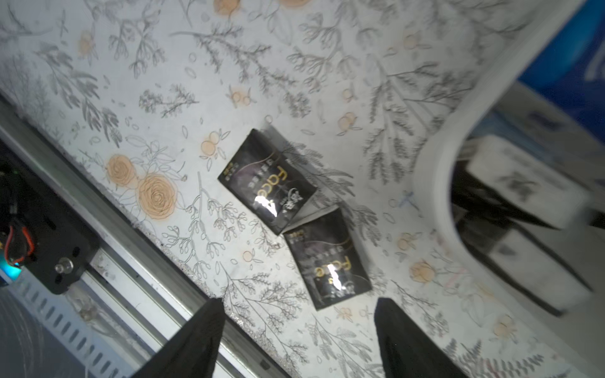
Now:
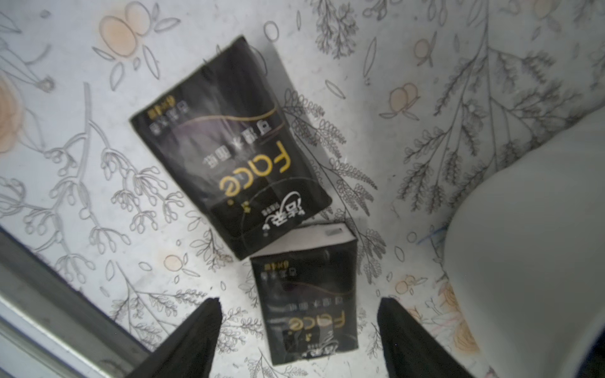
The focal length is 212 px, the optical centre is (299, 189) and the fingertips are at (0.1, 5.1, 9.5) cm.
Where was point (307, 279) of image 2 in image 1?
[316, 238]
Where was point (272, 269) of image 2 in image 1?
[295, 236]
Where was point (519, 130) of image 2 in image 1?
[437, 108]
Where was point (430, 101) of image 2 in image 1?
[365, 116]
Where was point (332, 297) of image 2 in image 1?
[335, 247]
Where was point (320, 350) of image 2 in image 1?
[342, 290]
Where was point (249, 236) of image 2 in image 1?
[278, 219]
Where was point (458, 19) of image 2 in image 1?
[361, 71]
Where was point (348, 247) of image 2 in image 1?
[335, 213]
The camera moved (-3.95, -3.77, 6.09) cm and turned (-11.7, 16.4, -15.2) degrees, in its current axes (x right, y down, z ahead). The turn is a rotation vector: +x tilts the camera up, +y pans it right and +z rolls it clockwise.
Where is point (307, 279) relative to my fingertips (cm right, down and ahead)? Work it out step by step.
In image 1: (316, 238)
Lens distortion: small
With the camera's turn undone = (316, 238) rotated by (11.7, -16.4, 15.2) degrees = (248, 189)
Disparity in y = 189 − 279 = -90 px
Pixels from centre = 189 − 189 = 0 px
Depth = (focal length × move down − pixels from centre × move ahead) ÷ disparity = (212 × (-3.77) − 0 × 6.09) ÷ (-90) = (-799.24 − 0) ÷ (-90) = -799.24 ÷ (-90) = 8.9 cm
Right of the camera ≈ 0.3 cm
Down from the camera ≈ 3.5 cm
From the fingertips = (right, down, depth) − fingertips = (0.3, 3.5, 8.9) − (0.1, 5.1, 9.5) = (0.2, -1.6, -0.6) cm
Is that point where the fingertips would close? maybe
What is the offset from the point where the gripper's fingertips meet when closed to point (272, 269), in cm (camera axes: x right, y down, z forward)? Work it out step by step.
In image 1: (295, 236)
Lens distortion: small
With the camera's turn undone = (295, 236) rotated by (11.7, -16.4, 15.2) degrees = (227, 182)
Disparity in y = 182 − 269 = -87 px
Pixels from centre = 182 − 189 = -7 px
Depth = (focal length × move down − pixels from centre × move ahead) ÷ disparity = (212 × (-3.77) − (-7) × 6.09) ÷ (-87) = (-799.24 − (-42.63)) ÷ (-87) = -756.61 ÷ (-87) = 8.7 cm
Right of the camera ≈ -1.1 cm
Down from the camera ≈ 3.1 cm
From the fingertips = (right, down, depth) − fingertips = (-1.1, 3.1, 8.7) − (0.1, 5.1, 9.5) = (-1.2, -2.0, -0.8) cm
Is that point where the fingertips would close? no
